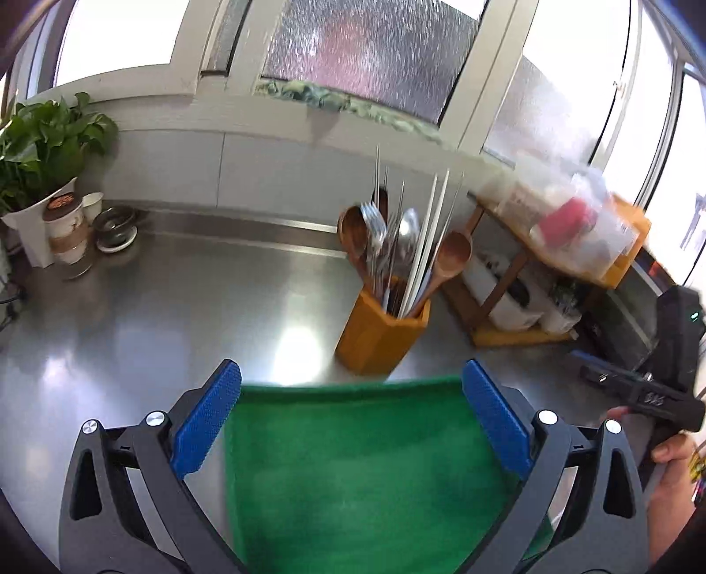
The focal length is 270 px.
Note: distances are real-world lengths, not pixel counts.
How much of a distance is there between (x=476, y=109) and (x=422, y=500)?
62.5cm

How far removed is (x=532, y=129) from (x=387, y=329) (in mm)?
589

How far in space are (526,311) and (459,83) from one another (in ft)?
1.468

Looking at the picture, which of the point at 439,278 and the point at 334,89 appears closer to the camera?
the point at 439,278

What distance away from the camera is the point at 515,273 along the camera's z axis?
367 mm

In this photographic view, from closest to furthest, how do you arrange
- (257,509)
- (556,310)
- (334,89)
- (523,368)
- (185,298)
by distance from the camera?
(257,509) < (185,298) < (334,89) < (523,368) < (556,310)

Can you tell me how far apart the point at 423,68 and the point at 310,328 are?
0.475 m

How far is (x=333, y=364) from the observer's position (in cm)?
32.8

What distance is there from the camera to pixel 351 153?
411 millimetres

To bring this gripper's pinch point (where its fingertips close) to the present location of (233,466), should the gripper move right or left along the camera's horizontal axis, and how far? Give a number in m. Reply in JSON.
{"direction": "left", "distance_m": 0.094}

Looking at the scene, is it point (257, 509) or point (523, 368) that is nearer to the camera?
point (257, 509)

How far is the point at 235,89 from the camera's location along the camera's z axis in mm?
301

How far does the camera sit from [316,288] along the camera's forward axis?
42.6 cm

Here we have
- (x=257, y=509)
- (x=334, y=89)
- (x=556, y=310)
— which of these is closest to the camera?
(x=257, y=509)

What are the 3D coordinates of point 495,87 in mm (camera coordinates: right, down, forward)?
(285, -394, 379)

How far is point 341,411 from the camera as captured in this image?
0.877ft

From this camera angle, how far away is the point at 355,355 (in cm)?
31.4

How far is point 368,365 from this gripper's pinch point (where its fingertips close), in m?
0.193

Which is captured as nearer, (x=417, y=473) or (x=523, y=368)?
(x=417, y=473)

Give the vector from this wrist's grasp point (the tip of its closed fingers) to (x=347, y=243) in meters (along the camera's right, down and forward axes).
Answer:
(-0.005, -0.074, 0.132)

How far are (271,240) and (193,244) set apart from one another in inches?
5.59

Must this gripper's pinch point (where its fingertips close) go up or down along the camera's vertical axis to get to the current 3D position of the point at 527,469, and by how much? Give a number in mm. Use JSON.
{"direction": "down", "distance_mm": 17}

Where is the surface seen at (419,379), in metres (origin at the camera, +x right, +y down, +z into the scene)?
(0.077, 0.109, 0.291)

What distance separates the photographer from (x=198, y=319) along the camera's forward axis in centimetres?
30.7

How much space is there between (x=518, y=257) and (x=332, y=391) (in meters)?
0.332

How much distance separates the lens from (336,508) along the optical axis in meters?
0.184

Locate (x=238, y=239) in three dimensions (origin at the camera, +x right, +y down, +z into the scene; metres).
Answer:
(-0.203, -0.080, 0.451)
